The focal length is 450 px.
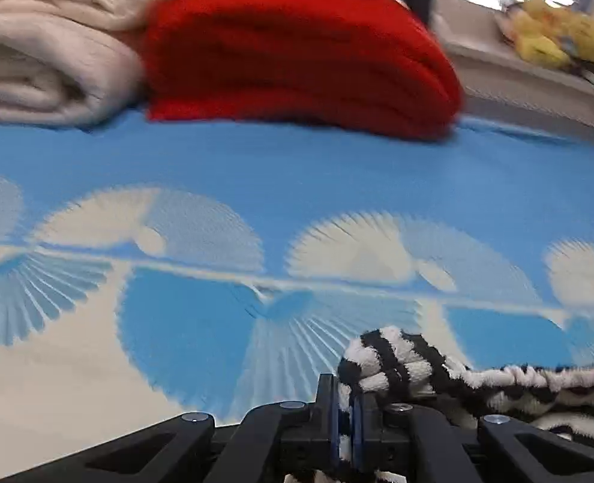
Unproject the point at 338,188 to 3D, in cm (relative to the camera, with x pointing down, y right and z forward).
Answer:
(-7.1, 5.5, 59.8)

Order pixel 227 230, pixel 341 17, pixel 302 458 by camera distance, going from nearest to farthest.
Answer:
pixel 302 458 < pixel 227 230 < pixel 341 17

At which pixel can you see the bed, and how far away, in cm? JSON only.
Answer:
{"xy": [420, 189], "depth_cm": 62.5}

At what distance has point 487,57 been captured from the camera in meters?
1.155

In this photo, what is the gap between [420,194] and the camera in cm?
61.4

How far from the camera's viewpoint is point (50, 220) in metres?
0.475

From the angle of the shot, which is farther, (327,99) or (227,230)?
(327,99)

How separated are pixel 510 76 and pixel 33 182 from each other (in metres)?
1.254

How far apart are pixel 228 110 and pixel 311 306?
19.17 inches

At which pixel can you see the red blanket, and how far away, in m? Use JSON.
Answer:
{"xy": [300, 51], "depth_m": 0.689}

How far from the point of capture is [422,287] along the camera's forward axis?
432 mm

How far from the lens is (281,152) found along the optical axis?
0.682m

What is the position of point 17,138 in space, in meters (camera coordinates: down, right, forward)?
(-0.191, -0.504, 0.674)

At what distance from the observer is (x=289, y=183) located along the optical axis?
59.5 cm

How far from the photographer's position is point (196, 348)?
0.338m

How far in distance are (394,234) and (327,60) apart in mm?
356

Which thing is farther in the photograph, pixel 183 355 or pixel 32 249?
pixel 32 249

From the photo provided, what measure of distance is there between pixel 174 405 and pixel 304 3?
24.48 inches

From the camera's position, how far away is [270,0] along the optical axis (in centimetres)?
64.6
